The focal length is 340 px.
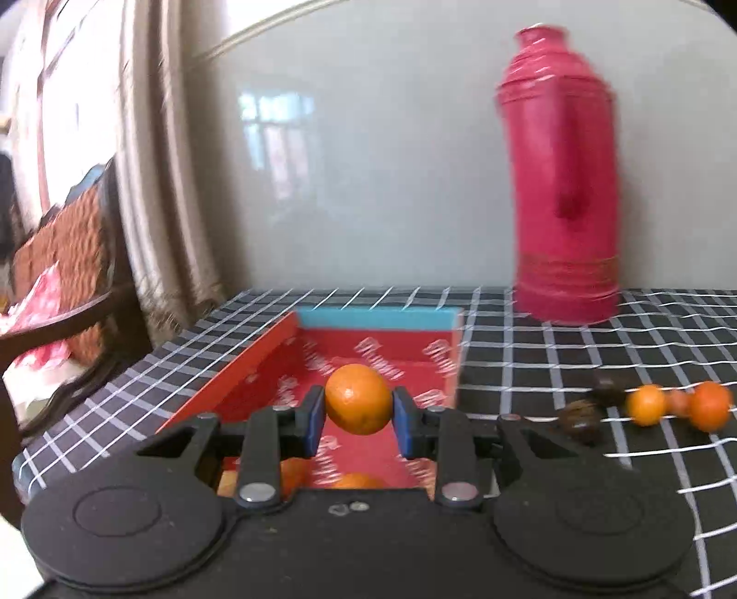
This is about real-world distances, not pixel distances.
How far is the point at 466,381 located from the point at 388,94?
451 mm

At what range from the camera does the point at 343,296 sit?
565 millimetres

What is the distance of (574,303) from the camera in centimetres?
34.8

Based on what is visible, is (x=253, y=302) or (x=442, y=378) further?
(x=253, y=302)

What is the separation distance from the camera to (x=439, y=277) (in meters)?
0.55

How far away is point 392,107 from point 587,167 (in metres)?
0.32

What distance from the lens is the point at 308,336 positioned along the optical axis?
364mm

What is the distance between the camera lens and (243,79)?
0.55 m

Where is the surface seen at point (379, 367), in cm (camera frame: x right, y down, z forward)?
(1.7, 5.3, 33.8)

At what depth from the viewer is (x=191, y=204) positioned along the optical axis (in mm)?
606

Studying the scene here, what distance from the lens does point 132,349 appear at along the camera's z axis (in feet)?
2.27

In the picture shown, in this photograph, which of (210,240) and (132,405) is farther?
(210,240)

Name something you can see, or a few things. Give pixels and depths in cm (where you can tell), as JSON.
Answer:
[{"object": "open red box", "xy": [369, 360]}, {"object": "tall red thermos", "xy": [564, 184], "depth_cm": 28.2}, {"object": "chair", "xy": [69, 258], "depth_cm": 74.3}]

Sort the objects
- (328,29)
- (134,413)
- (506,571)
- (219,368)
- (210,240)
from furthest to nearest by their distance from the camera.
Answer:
(210,240), (328,29), (219,368), (134,413), (506,571)

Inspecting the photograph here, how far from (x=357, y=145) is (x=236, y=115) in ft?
0.92

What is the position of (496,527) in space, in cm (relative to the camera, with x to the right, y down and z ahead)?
(2.3, 3.7, 4.8)

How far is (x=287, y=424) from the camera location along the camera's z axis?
102 mm

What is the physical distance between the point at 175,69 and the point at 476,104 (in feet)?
1.94
